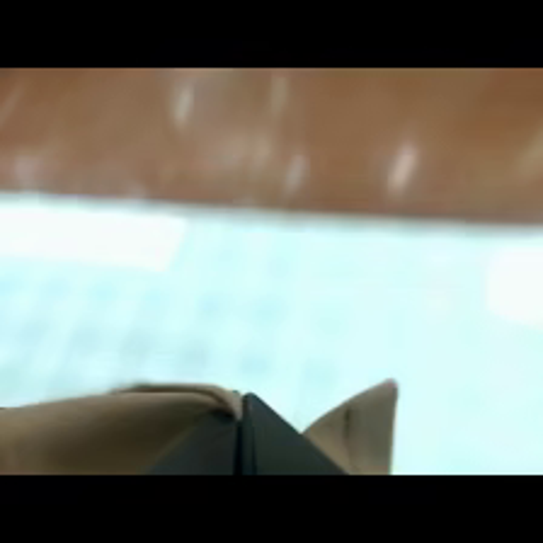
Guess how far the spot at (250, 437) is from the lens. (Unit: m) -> 0.161 m
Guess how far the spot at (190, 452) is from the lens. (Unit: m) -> 0.144 m
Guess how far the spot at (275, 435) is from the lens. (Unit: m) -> 0.156 m
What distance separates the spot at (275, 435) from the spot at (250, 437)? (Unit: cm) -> 0.9 cm
